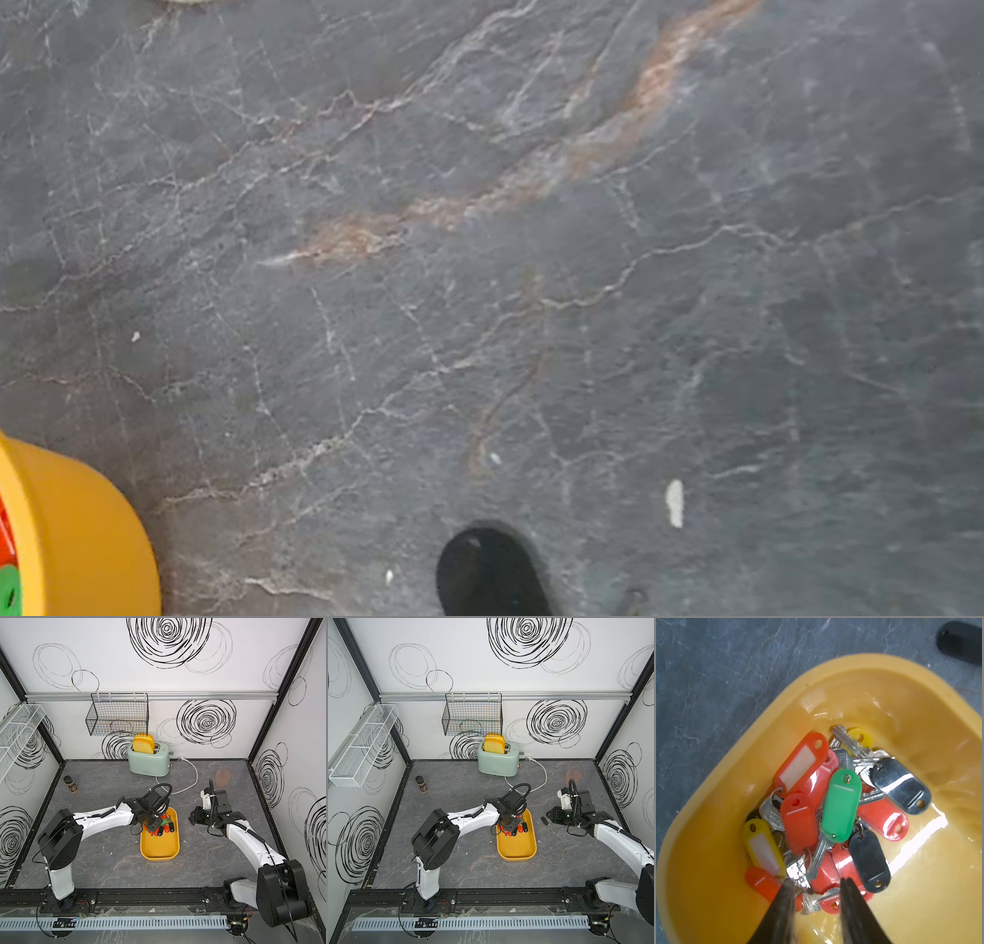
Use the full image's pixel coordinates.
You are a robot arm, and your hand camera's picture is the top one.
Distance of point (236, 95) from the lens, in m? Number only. 0.240
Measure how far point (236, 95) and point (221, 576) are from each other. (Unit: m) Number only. 0.125
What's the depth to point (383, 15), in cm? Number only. 23.5
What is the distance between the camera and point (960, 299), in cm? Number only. 19.2
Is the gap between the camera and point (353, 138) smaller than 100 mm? No
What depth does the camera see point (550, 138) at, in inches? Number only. 8.5
